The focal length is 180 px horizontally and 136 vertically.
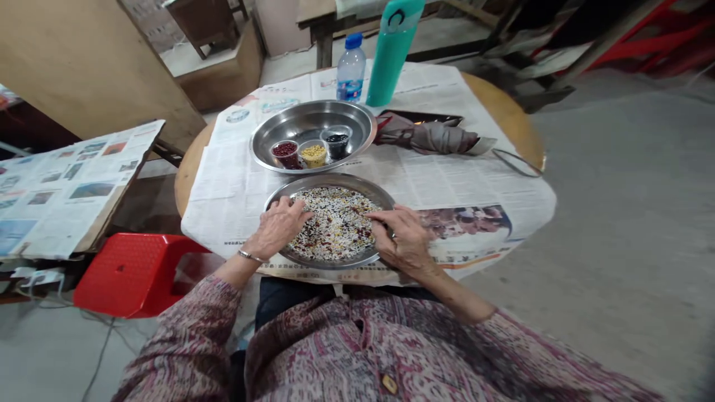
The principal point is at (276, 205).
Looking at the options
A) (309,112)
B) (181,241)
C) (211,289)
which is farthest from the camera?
(181,241)

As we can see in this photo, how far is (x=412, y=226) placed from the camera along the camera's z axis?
0.255 metres

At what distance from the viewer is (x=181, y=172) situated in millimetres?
589

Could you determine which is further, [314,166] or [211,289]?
[314,166]

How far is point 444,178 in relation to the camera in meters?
0.342

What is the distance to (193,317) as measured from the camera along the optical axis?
229mm

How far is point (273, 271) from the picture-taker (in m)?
0.345

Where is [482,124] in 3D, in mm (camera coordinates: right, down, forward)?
(427, -224, 370)

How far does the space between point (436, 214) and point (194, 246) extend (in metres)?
0.648

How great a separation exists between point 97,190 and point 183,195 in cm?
58.8

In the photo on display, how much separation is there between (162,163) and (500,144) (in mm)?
1885

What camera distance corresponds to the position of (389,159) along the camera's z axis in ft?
1.281

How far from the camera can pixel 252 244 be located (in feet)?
0.921

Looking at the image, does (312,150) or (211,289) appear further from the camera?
(312,150)

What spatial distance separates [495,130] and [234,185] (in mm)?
579

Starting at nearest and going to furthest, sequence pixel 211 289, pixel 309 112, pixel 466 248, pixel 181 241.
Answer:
pixel 211 289
pixel 466 248
pixel 309 112
pixel 181 241

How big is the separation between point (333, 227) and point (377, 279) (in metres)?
0.134

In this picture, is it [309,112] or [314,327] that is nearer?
[314,327]

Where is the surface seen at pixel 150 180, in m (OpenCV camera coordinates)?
(-0.997, -0.259, 1.418)

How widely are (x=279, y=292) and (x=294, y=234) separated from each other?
0.184 meters

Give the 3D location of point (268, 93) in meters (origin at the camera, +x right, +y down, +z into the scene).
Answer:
(-0.026, -0.529, 0.636)

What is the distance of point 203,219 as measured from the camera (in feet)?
1.527

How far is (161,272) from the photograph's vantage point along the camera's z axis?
0.530 metres
